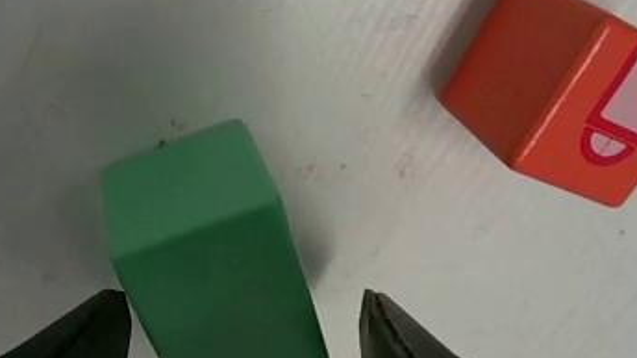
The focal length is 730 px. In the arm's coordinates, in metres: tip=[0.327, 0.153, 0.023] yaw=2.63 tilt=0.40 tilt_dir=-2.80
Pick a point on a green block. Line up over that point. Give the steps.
Green block: pixel (204, 253)
Going straight down, the gripper lands at: (241, 306)
Error right in the picture ~ -0.009 m
Error up in the picture ~ 0.029 m
Picture right, in the arm's axes = (cos(yaw), sin(yaw)) = (cos(2.63), sin(2.63)) = (-0.872, 0.490)
Picture up, in the arm's axes = (-sin(yaw), cos(yaw)) = (-0.490, -0.872)
Move = error right * picture right + error up * picture up = -0.009 * (-0.872, 0.490) + 0.029 * (-0.490, -0.872) = (-0.006, -0.030) m
New position = tip + move = (0.327, 0.153) + (-0.006, -0.030) = (0.321, 0.123) m
Length of the move = sqrt((-0.006)**2 + (-0.030)**2) = 0.031 m
Lined up before moving (within 0.02 m)? 0.031 >= 0.02, so no
